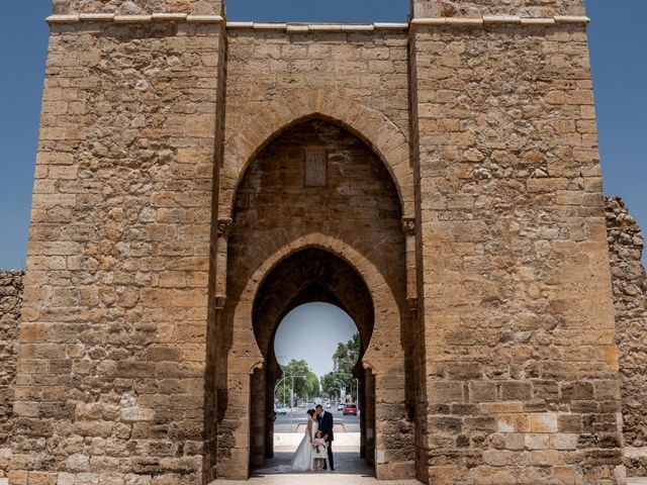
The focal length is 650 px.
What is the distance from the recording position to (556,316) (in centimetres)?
740

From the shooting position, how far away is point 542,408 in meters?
7.18

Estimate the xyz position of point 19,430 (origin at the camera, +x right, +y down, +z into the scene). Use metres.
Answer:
(-3.36, 2.08, 7.15)

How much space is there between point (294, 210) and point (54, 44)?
3689mm

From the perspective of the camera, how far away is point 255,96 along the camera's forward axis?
8.55 metres

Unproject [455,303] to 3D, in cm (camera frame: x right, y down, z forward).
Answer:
(151, 70, 742)

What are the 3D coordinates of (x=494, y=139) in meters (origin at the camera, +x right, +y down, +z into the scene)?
(2.09, -1.25, 7.88)

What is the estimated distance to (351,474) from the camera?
28.9 feet

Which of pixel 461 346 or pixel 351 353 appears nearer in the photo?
pixel 461 346

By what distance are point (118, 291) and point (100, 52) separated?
9.99 ft

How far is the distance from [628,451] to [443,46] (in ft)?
19.0

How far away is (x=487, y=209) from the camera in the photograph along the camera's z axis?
25.2 ft

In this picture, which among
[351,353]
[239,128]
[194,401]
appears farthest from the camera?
[351,353]

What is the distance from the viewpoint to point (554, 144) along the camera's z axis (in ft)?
25.8

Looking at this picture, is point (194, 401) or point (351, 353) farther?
point (351, 353)

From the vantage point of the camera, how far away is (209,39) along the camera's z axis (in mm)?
8141

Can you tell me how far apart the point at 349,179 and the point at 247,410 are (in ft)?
11.1

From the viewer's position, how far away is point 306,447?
9953mm

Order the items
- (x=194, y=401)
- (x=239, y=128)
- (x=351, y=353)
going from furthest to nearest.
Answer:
(x=351, y=353)
(x=239, y=128)
(x=194, y=401)

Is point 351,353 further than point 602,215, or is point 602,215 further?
point 351,353

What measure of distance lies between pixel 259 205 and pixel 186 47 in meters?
2.24

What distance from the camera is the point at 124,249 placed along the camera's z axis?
297 inches

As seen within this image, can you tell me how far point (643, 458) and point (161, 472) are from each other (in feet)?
19.8
